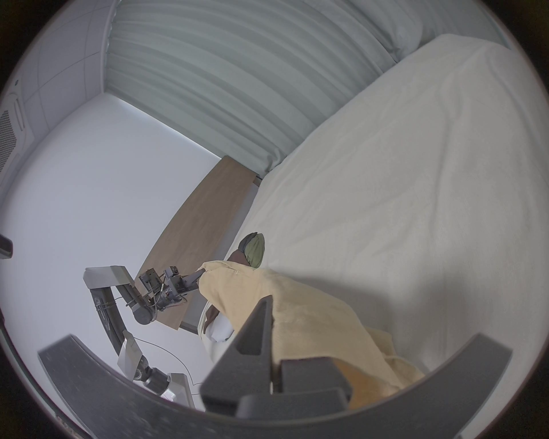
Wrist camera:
Query: Depth reading at the point at (326, 109), in m? Answer in JSON.
Result: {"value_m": 0.864}
Query: i need the depth for the point at (216, 130)
[m] Answer in JSON.
Result: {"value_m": 1.185}
Query: How far are the point at (281, 161) and the point at (216, 130) from each other, in m? Answer in JSON.
Result: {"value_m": 0.676}
Query: Please verify whether the lens is less than 2.4 m from the point at (281, 161). Answer in JSON.
Result: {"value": true}
Query: Distance from the point at (326, 109) to the point at (314, 237), in m? Answer in JSON.
Result: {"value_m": 0.993}
